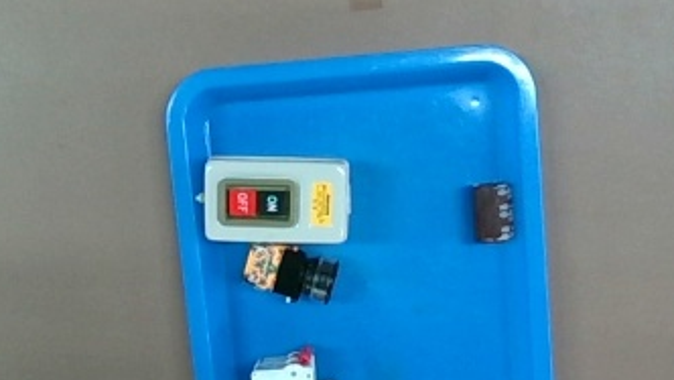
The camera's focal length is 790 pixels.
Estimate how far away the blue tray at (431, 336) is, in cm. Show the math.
Actual size ≈ 26.2 cm
Opposite edges: (186, 296), (545, 262)
Apparent size = √((545 − 186)² + (296 − 262)²) = 361 px
Depth = focal length × actual size / apparent size = 790 × 26.2 / 361 = 57.3 cm
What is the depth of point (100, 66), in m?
0.58
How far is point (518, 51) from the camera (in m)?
0.58
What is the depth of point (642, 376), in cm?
61.4
